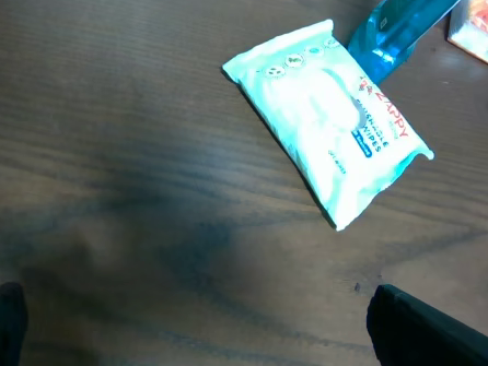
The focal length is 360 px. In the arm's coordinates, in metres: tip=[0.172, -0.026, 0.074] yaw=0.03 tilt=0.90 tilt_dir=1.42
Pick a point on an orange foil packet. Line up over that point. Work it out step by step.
Orange foil packet: at (485, 32)
Spot straight below the gripper: (151, 320)
Offset right in the image: about 0.264 m
Offset up in the image: about 0.229 m
Image right, in the arm's axes = (cos(yaw), sin(yaw)) = (cos(0.03), sin(0.03)) = (1.000, 0.030)
Image up, in the arm's axes = (-sin(yaw), cos(yaw)) = (-0.030, 1.000)
Move = offset right * image right + offset up * image up = 0.264 * (1.000, 0.030) + 0.229 * (-0.030, 1.000) = (0.257, 0.237) m
Target = tip + move = (0.172, -0.026) + (0.257, 0.237) = (0.429, 0.211) m
Length of the move = sqrt(0.257^2 + 0.237^2) = 0.350 m
Already lined up (within 0.02 m)? 0.350 >= 0.02, so no
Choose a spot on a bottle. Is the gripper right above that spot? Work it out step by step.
Bottle: at (422, 1)
Spot straight below the gripper: (151, 320)
Offset right in the image: about 0.145 m
Offset up in the image: about 0.180 m
Image right, in the arm's axes = (cos(yaw), sin(yaw)) = (cos(0.03), sin(0.03)) = (1.000, 0.030)
Image up, in the arm's axes = (-sin(yaw), cos(yaw)) = (-0.030, 1.000)
Move = offset right * image right + offset up * image up = 0.145 * (1.000, 0.030) + 0.180 * (-0.030, 1.000) = (0.140, 0.184) m
Target = tip + move = (0.172, -0.026) + (0.140, 0.184) = (0.312, 0.158) m
Length of the move = sqrt(0.140^2 + 0.184^2) = 0.231 m
Lined up (within 0.02 m)? 0.231 >= 0.02, so no
